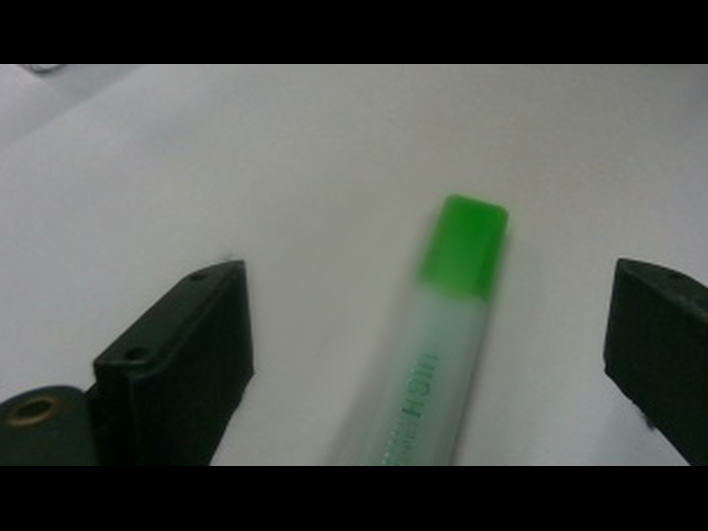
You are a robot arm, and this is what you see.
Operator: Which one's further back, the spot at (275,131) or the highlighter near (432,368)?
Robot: spot at (275,131)
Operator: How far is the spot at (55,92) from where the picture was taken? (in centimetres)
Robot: 23.1
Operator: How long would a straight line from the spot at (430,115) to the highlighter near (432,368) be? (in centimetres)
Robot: 12.5
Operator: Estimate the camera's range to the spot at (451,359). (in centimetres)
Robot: 13.9
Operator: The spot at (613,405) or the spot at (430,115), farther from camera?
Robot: spot at (430,115)
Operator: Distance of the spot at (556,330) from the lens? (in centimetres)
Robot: 15.7
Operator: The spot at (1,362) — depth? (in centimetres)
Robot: 15.7
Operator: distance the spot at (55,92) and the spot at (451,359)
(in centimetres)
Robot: 21.4
